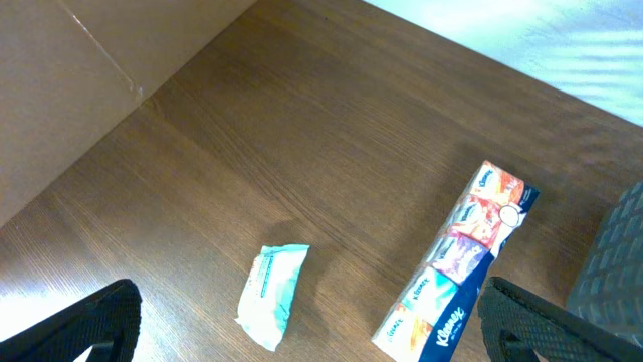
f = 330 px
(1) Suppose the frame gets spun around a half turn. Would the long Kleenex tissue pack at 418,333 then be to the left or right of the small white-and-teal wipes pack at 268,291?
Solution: left
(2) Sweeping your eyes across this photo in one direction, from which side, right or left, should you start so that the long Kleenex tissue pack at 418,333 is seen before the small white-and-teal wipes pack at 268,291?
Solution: right
